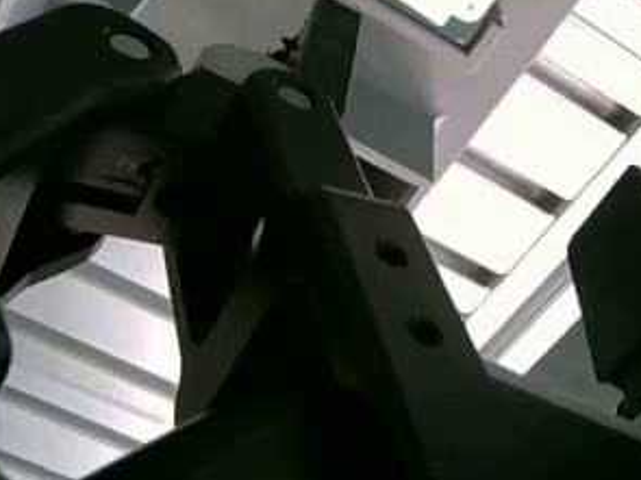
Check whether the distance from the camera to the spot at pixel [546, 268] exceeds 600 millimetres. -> no
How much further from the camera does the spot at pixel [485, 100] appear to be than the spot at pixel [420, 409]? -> That's about 199 millimetres.
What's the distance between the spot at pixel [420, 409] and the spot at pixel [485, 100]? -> Just about 213 millimetres.
